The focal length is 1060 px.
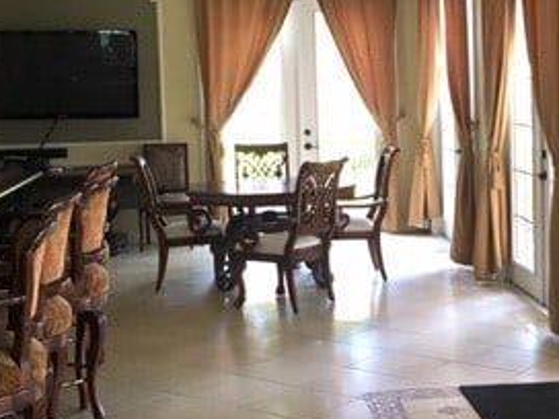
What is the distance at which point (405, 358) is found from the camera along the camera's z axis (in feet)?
18.8

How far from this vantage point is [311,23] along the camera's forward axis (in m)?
9.97

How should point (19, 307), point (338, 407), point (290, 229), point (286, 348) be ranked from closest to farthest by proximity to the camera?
point (19, 307), point (338, 407), point (286, 348), point (290, 229)

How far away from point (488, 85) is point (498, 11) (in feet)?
2.00

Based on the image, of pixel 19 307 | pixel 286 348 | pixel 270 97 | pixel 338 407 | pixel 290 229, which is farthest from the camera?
pixel 270 97

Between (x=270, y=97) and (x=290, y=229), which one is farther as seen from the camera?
(x=270, y=97)

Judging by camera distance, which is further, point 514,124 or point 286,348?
point 514,124

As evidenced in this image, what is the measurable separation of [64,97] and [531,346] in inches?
210

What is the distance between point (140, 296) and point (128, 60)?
2.85 m

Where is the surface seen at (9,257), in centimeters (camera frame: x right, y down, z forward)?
(-132, 23, 539)

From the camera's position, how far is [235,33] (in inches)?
382

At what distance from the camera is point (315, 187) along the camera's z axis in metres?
7.06

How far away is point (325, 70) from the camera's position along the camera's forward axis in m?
10.0

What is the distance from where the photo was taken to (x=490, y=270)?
24.8 feet

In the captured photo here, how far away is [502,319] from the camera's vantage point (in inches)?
255

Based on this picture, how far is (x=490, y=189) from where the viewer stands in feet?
24.1

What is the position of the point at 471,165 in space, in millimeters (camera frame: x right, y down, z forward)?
(1431, -327, 7798)

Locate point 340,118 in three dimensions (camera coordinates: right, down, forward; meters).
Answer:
(0.58, -0.87, 10.09)

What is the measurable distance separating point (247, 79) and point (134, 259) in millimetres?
1939

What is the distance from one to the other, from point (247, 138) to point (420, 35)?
1.92m

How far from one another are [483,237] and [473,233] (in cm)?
33

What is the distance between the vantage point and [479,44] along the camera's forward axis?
7637mm

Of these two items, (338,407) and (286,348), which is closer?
(338,407)
